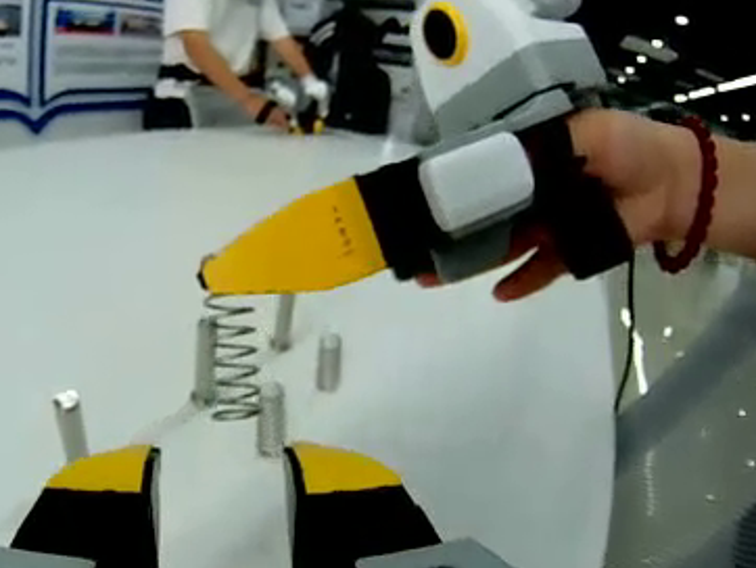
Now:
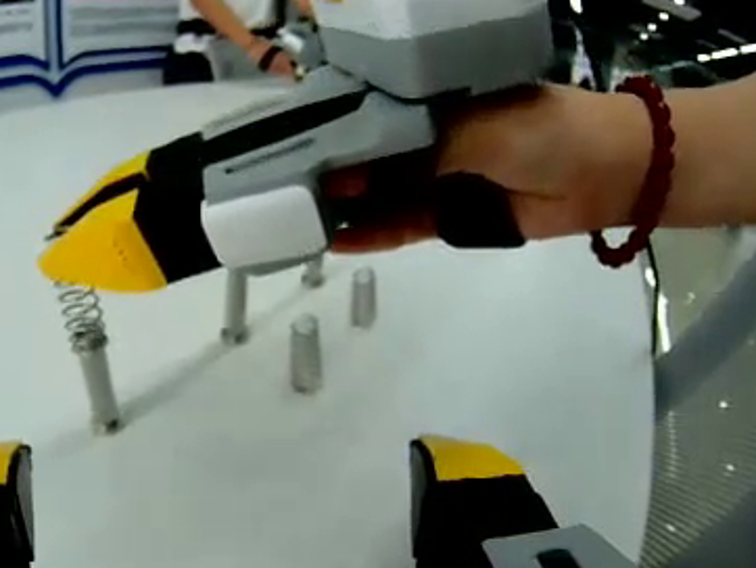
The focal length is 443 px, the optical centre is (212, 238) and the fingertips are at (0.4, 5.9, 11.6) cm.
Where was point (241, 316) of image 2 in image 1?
[210, 380]
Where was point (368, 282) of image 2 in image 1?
[334, 348]
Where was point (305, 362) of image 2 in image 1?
[271, 424]
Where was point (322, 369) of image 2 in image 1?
[288, 431]
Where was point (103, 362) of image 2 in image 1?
[78, 421]
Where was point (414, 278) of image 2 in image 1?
[382, 343]
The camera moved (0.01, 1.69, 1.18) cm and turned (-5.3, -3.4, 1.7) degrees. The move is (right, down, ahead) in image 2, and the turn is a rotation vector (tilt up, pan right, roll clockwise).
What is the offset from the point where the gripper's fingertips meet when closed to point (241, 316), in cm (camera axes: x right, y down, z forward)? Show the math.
In image 1: (210, 380)
Lens distortion: too large to triangulate
Depth ~ 24.7 cm
Right of the camera = (x - centre x) * depth / focal length = (241 - 212) * 24.7 / 443 = 1.6 cm
Down from the camera = (y - centre y) * depth / focal length = (316 - 238) * 24.7 / 443 = 4.3 cm
Offset = (right, down, depth) - fingertips = (1.6, 4.3, 24.7) - (0.4, 5.9, 11.6) = (1.2, -1.6, 13.1) cm
Between the fingers? no
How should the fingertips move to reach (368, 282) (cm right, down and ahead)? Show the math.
In image 1: (334, 348)
Lens distortion: too large to triangulate
Depth ~ 28.9 cm
Right of the camera ~ 10.7 cm
Down from the camera ~ 3.0 cm
Offset = (right, down, depth) - fingertips = (10.7, 3.0, 28.9) - (0.4, 5.9, 11.6) = (10.3, -2.9, 17.3) cm
Between the fingers? no
